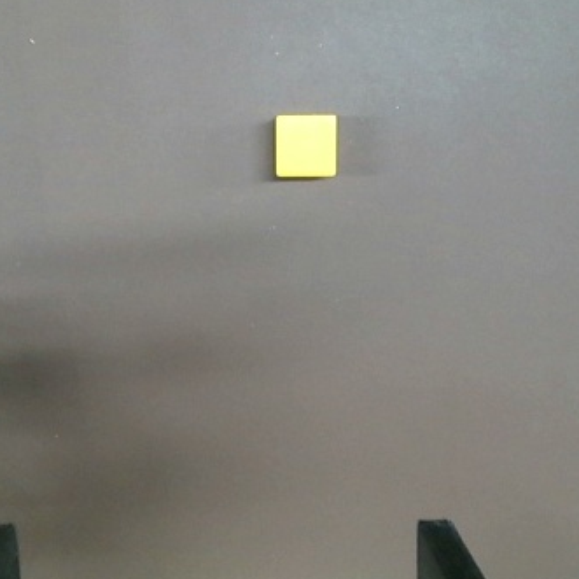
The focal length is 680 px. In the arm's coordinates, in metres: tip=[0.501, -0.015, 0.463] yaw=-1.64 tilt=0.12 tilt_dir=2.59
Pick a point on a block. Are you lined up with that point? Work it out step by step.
Block: pixel (305, 147)
Spot straight below the gripper: (273, 239)
Gap right in the picture ≈ 0.028 m
Gap up in the picture ≈ 0.083 m
Picture right, in the arm's axes = (cos(yaw), sin(yaw)) = (cos(-1.64), sin(-1.64)) = (-0.069, -0.998)
Picture up, in the arm's axes = (-sin(yaw), cos(yaw)) = (0.998, -0.069)
Move = gap right × picture right + gap up × picture up = 0.028 × (-0.069, -0.998) + 0.083 × (0.998, -0.069) = (0.081, -0.034) m
Goal = tip + move = (0.501, -0.015) + (0.081, -0.034) = (0.582, -0.049) m
Distance to move = √(0.081² + (-0.034)²) = 0.088 m
Lined up (within 0.02 m)? 0.088 ≥ 0.02, so no
